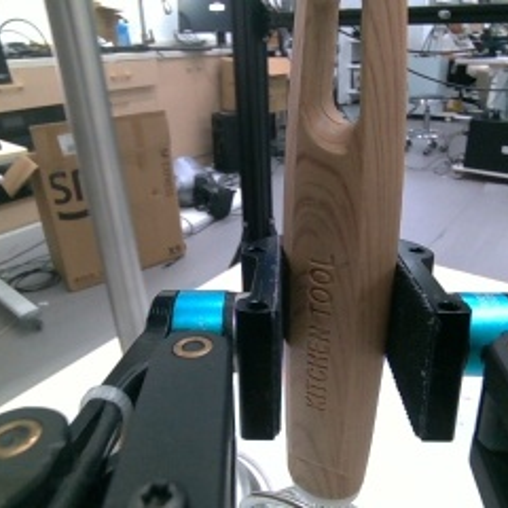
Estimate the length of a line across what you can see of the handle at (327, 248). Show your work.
Physical size ≈ 2.2 cm
Edges: (286, 246), (395, 252)
Apparent size = √((395 - 286)² + (252 - 246)²) = 109 px
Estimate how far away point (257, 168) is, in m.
1.477
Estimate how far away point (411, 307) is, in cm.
8.6
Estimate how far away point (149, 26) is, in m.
3.428
